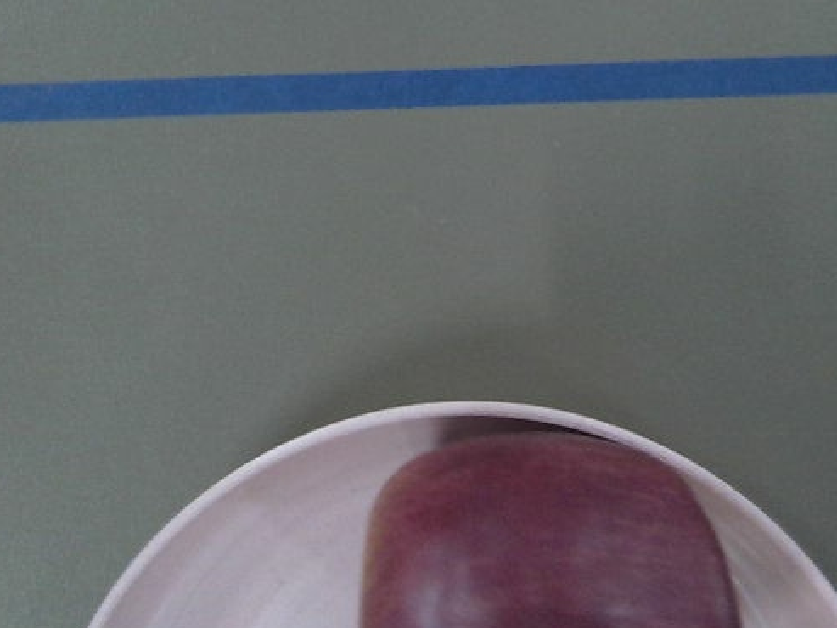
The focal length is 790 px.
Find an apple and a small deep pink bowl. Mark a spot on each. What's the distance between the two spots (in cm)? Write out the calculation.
Apple: pixel (528, 535), depth ~ 14.3 cm
Small deep pink bowl: pixel (257, 560), depth ~ 19.9 cm
Offset across the image ~ 7.0 cm
Depth offset = 19.9 - 14.3 = 5.6 cm
Straight-line distance = sqrt(offset across the image**2 + depth offset**2) = sqrt(7.0**2 + 5.6**2) = 9.0 cm
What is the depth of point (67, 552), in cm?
21.4
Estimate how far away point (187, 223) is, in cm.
21.4
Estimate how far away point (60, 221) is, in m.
0.215
